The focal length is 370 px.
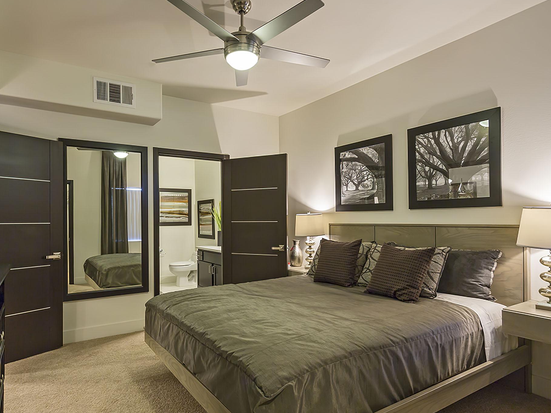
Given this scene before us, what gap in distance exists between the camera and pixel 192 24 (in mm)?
2820

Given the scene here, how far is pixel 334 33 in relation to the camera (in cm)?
306

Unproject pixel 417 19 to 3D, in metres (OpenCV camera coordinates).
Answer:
(1.06, -1.41, 2.92)

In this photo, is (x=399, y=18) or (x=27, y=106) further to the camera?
(x=27, y=106)

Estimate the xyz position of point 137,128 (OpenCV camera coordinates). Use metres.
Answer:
(-1.60, -0.90, 4.16)

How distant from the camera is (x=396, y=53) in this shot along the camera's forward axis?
353 centimetres

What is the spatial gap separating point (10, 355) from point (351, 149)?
3.94m

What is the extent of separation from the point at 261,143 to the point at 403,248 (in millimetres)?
2734

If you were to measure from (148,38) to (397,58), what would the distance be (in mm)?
2284

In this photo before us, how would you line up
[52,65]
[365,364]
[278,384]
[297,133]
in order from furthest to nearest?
[297,133] → [52,65] → [365,364] → [278,384]

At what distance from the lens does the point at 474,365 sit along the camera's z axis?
7.89 ft

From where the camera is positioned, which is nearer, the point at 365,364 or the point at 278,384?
the point at 278,384

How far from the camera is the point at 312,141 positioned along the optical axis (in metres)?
4.82

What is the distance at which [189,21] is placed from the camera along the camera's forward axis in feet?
9.11

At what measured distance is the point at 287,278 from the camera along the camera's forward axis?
144 inches

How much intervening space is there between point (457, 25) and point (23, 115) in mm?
3955

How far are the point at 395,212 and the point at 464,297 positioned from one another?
45.0 inches

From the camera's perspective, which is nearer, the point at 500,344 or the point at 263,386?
the point at 263,386

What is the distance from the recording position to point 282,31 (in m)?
2.31

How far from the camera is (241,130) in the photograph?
504 cm

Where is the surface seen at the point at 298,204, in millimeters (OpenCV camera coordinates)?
(303, -28, 5012)

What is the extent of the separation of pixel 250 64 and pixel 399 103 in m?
1.85

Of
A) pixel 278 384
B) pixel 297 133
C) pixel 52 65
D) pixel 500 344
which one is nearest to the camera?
pixel 278 384
